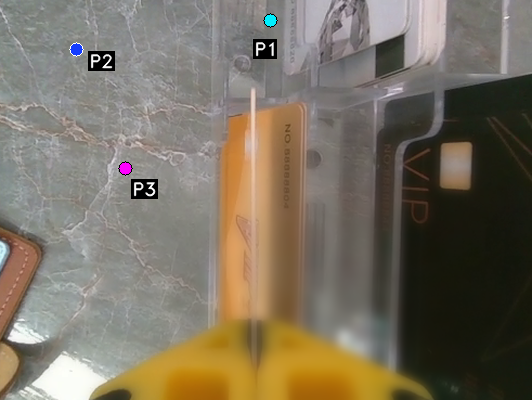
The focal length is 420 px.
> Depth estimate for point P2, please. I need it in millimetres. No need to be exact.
159 mm
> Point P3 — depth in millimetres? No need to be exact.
164 mm
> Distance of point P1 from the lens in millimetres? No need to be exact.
161 mm
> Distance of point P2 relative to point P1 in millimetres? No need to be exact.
76 mm
